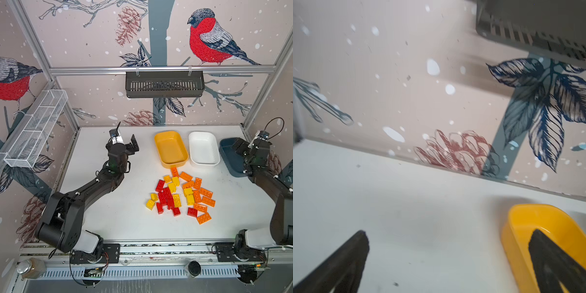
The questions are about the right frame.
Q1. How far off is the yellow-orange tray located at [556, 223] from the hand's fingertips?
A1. 0.375 metres

